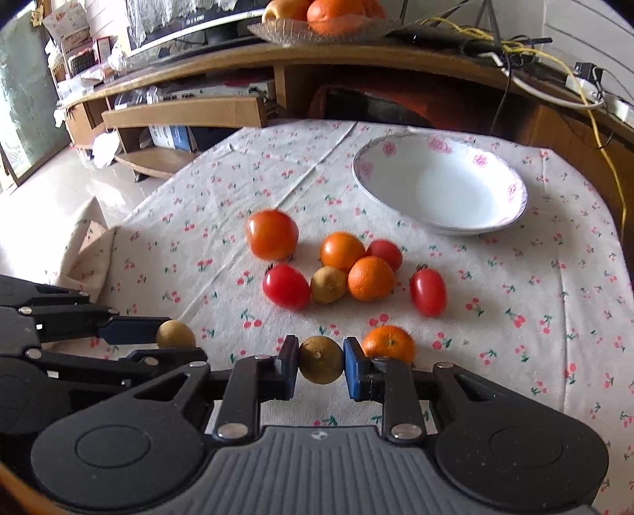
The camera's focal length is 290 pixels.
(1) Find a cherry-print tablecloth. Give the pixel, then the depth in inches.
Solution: (x=515, y=317), 7.5 inches
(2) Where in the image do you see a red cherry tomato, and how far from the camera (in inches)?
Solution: (x=285, y=287), 8.0 inches
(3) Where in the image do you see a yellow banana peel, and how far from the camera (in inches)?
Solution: not visible
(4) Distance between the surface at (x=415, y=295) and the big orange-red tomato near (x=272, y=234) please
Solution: 4.6 inches
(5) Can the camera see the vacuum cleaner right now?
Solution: no
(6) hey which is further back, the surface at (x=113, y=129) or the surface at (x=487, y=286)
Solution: the surface at (x=113, y=129)
